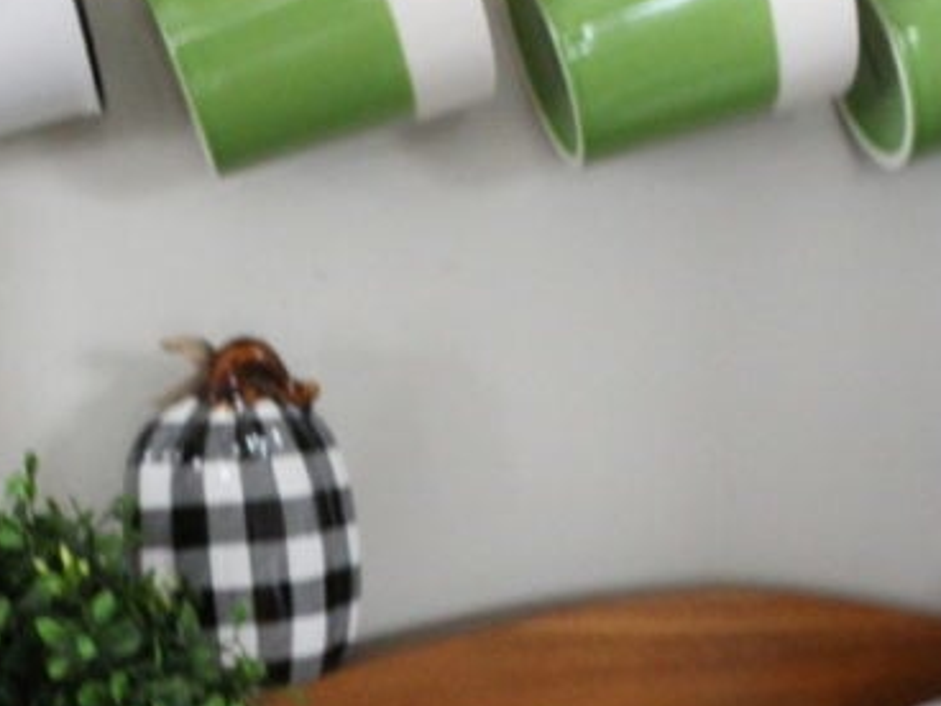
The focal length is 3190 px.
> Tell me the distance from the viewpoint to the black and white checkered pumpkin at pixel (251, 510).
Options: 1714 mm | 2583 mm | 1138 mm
1138 mm
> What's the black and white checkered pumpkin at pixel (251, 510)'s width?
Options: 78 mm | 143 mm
78 mm
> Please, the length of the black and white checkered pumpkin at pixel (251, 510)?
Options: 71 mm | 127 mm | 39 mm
127 mm
